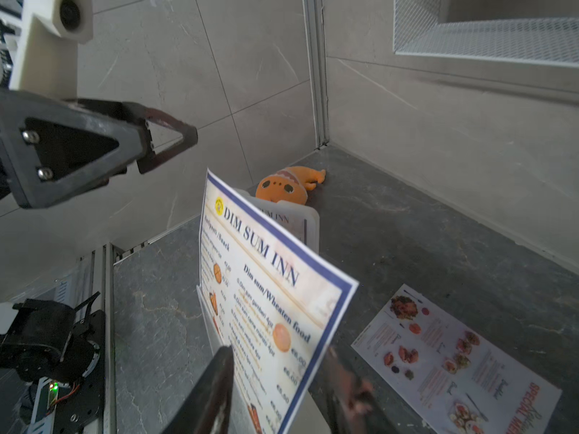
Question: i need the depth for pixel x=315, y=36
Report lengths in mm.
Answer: 658 mm.

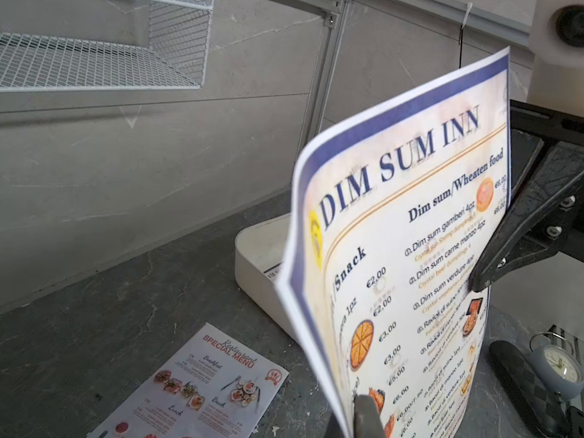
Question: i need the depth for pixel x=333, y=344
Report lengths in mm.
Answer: 76 mm.

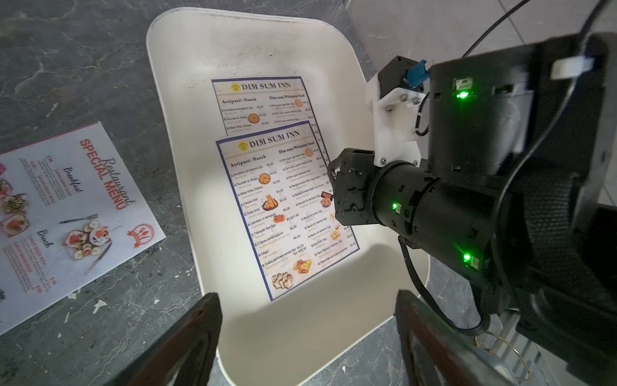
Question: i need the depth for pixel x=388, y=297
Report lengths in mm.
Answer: 256 mm.

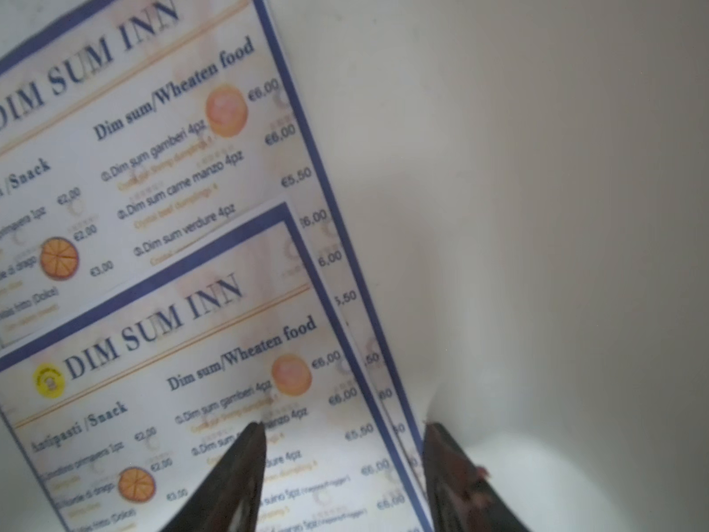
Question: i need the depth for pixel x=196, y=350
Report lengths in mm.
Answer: 97 mm.

